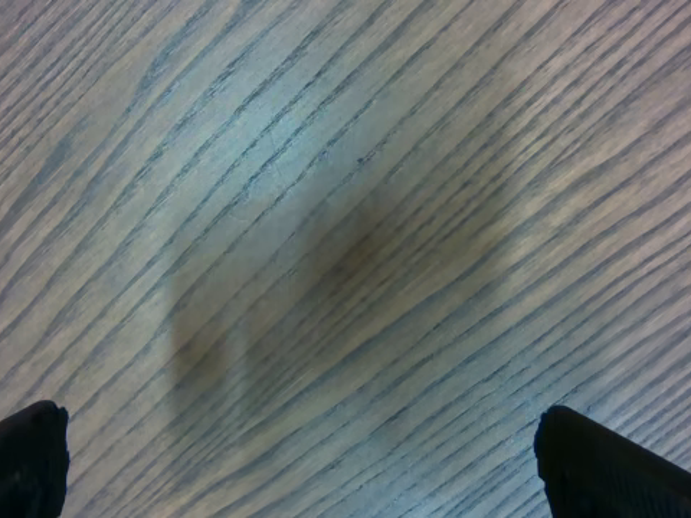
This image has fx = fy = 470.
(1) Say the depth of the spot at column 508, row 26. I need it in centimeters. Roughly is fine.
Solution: Around 15 cm.
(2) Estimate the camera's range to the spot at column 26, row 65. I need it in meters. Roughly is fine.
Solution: About 0.15 m.
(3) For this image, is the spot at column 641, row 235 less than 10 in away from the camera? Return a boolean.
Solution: True
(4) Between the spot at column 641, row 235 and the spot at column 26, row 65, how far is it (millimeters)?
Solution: roughly 216 mm
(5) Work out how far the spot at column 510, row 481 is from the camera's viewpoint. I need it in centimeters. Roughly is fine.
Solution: Depth: 17 cm.
